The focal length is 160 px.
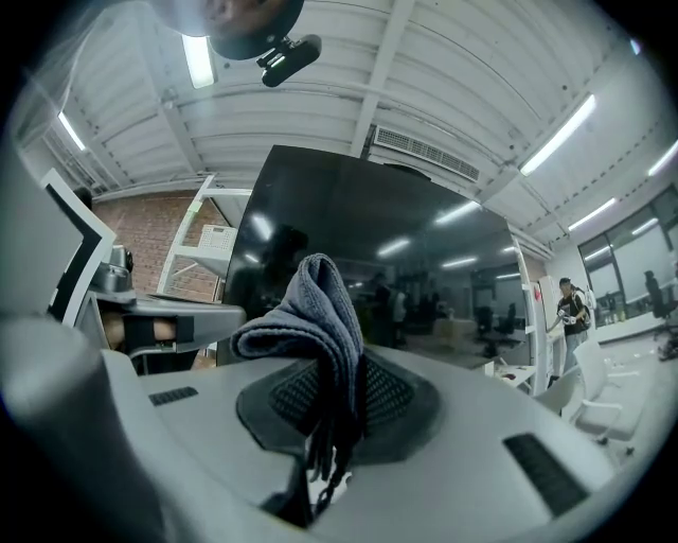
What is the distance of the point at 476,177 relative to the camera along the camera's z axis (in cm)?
126.2

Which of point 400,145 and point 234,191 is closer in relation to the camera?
point 234,191

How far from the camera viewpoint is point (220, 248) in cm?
83.2

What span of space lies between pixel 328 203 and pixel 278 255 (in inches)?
8.06

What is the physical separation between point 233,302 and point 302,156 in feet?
1.600

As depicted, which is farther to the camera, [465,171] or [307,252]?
[465,171]

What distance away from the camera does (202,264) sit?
77.4cm

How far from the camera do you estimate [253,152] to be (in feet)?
4.721

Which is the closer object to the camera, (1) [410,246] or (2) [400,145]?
(1) [410,246]

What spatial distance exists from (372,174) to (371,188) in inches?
2.55

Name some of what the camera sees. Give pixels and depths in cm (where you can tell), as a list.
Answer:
- cloth [319,318]
- TV screen [403,254]: 44.7 cm

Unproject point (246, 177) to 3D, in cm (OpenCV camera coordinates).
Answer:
(-112.9, -108.3, 155.6)

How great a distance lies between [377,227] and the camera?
448 mm

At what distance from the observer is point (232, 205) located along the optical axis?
907 millimetres

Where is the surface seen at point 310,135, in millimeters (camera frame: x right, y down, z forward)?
(-314, -1347, 1303)

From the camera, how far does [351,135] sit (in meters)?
1.291

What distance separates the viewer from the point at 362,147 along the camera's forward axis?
4.106ft

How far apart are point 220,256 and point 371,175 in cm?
76.6
